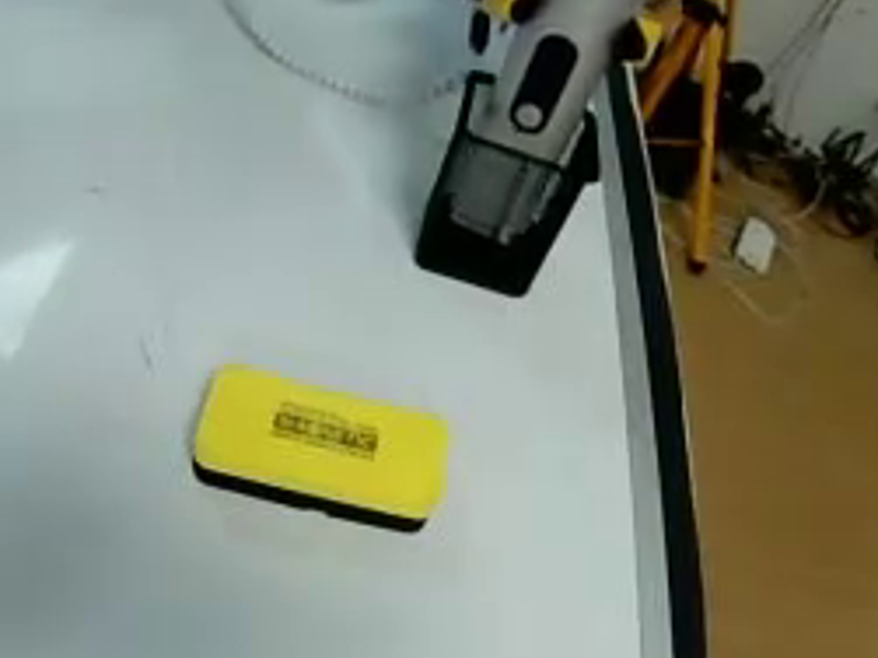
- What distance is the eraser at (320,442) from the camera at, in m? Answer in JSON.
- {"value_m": 0.309}
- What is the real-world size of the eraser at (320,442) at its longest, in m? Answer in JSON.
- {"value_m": 0.111}
